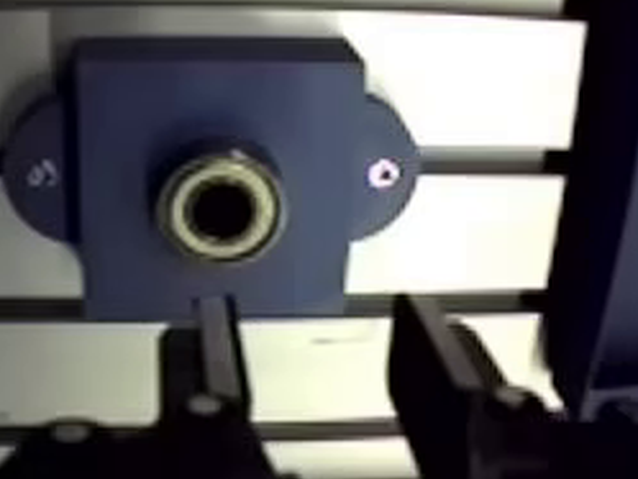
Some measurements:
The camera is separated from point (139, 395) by 31 centimeters.
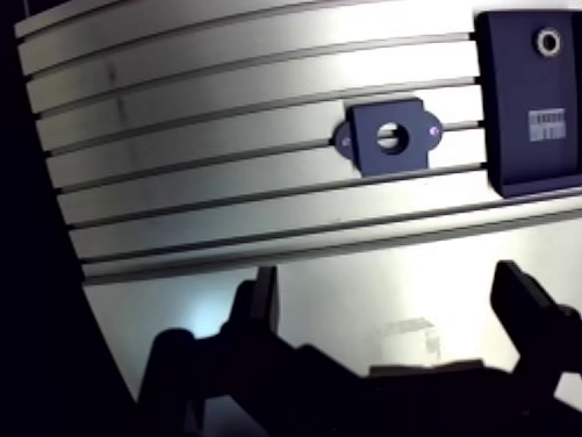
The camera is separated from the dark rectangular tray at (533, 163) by 47 centimeters.
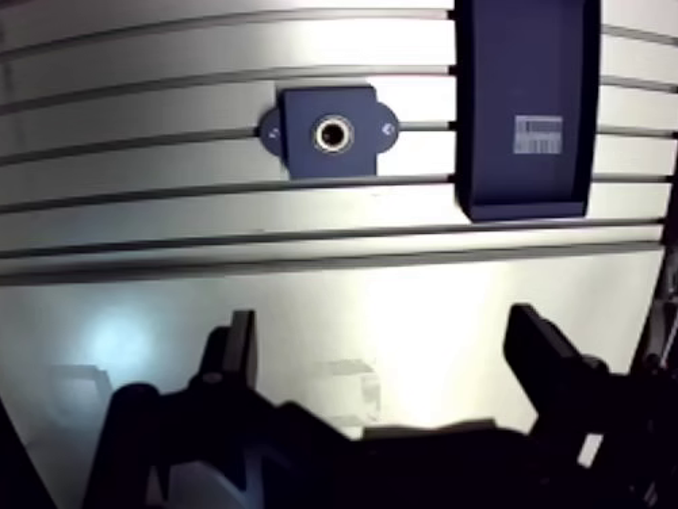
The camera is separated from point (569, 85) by 43 centimeters.
